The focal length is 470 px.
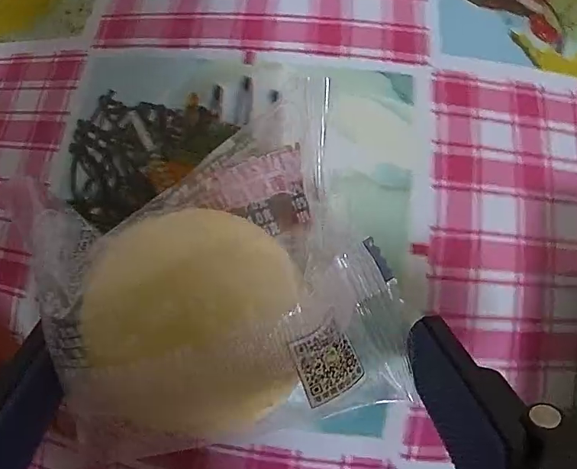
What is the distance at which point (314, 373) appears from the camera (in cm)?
10.2

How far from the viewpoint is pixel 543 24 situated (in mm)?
147

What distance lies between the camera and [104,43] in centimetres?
15.7

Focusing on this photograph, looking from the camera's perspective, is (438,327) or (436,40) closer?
(438,327)

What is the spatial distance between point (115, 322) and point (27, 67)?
0.124 metres

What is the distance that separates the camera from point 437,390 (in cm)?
9.5

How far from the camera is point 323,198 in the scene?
13.8 cm

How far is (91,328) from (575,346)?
13.7 centimetres

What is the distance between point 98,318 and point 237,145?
70 millimetres

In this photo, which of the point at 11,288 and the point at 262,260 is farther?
the point at 11,288

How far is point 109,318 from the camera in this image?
0.323 ft

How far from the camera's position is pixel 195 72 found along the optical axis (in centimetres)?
15.2

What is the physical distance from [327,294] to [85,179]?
0.300 feet

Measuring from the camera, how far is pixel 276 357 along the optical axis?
3.95 inches

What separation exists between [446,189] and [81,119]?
0.125m

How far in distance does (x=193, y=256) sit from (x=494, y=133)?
0.104 m

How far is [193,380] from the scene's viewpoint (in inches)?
3.88

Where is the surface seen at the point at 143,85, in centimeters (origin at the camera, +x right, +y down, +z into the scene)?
(-5.0, -5.1, 15.2)

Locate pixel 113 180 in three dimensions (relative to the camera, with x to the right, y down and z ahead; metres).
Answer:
(-0.057, -0.017, 0.146)

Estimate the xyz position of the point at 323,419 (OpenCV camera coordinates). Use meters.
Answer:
(0.011, 0.053, 0.126)
